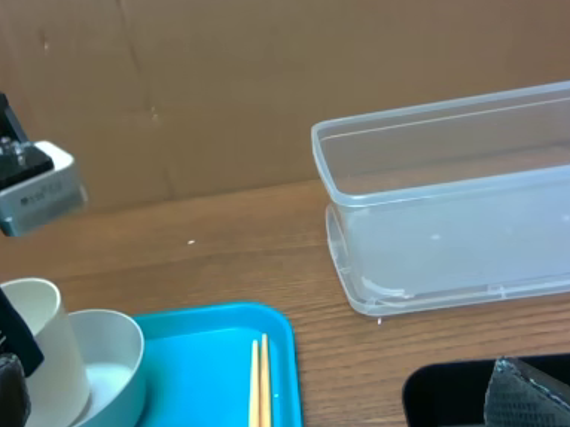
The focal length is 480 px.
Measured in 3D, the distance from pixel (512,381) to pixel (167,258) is 45.8 centimetres.
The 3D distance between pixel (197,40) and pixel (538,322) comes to 44.0 centimetres.
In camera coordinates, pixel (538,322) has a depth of 35.6 centimetres.
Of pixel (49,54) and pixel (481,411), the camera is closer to pixel (481,411).
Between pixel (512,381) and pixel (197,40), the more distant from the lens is pixel (197,40).
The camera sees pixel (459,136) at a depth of 49.4 centimetres.
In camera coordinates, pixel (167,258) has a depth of 51.5 centimetres.
